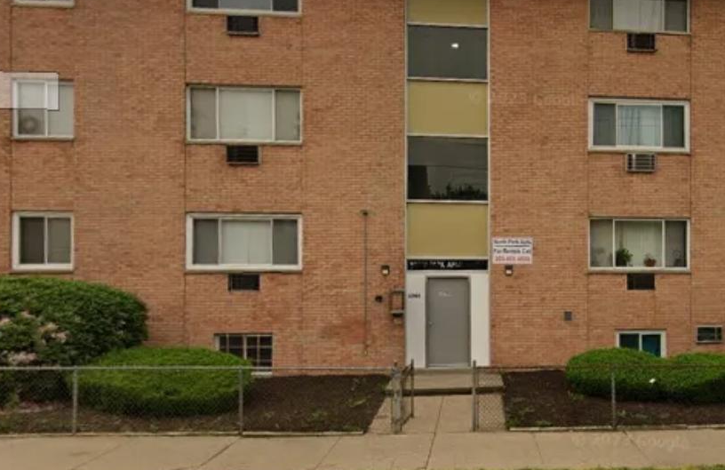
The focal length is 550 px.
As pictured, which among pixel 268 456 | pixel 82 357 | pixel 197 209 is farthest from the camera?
pixel 197 209

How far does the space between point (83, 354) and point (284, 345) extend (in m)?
3.72

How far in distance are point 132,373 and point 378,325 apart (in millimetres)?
4836

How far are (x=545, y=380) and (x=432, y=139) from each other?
564cm

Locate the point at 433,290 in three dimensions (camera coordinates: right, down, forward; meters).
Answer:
(1.62, 1.24, 12.39)

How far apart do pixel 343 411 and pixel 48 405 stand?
15.7 ft

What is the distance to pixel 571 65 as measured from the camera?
1187cm

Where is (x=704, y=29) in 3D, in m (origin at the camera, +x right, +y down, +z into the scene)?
(7.90, -4.74, 11.59)

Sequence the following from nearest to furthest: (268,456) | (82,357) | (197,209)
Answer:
(268,456)
(82,357)
(197,209)

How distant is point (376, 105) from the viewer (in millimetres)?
12128

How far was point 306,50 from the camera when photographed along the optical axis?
479 inches

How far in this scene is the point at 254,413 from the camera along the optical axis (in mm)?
9401

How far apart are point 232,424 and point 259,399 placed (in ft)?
4.59

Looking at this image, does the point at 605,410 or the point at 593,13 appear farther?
the point at 593,13

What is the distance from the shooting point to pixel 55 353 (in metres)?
10.1

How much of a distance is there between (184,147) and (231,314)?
12.4 feet

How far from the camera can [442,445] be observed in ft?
25.1

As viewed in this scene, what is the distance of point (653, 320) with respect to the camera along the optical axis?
39.2 feet

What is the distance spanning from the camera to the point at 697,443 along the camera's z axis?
7087mm

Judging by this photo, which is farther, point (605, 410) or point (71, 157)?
point (71, 157)

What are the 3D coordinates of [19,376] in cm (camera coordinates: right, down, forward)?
(-548, 224, 1000)

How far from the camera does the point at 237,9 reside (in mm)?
12282
